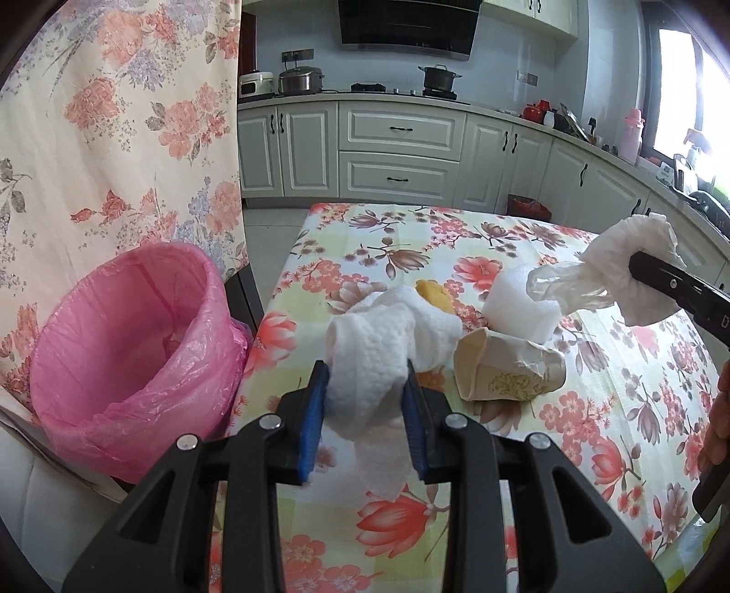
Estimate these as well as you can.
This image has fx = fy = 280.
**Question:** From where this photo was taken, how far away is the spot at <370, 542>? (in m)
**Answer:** Around 0.136 m.

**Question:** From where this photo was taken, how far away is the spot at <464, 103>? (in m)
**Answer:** Around 1.281 m.

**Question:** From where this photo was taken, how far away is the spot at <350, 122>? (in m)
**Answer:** Around 1.409 m.

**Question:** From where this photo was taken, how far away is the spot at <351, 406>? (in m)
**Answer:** Around 0.104 m.

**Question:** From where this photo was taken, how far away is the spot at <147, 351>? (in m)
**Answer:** Around 0.311 m.

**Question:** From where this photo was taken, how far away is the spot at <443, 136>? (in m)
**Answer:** Around 1.395 m.

